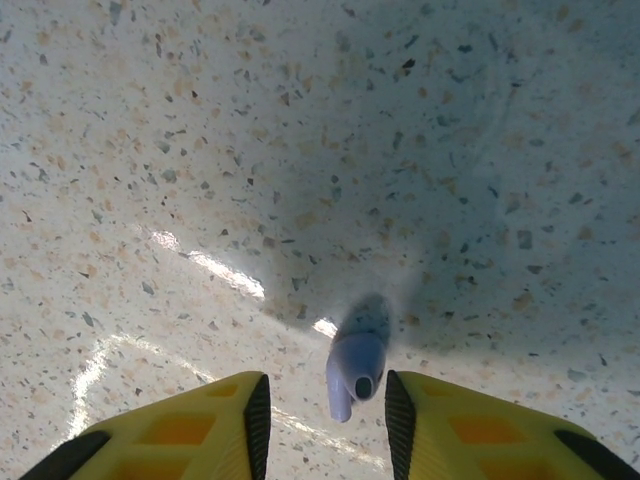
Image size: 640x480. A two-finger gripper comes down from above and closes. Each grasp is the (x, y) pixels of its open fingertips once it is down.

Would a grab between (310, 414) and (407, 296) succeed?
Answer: Yes

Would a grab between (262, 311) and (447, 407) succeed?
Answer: Yes

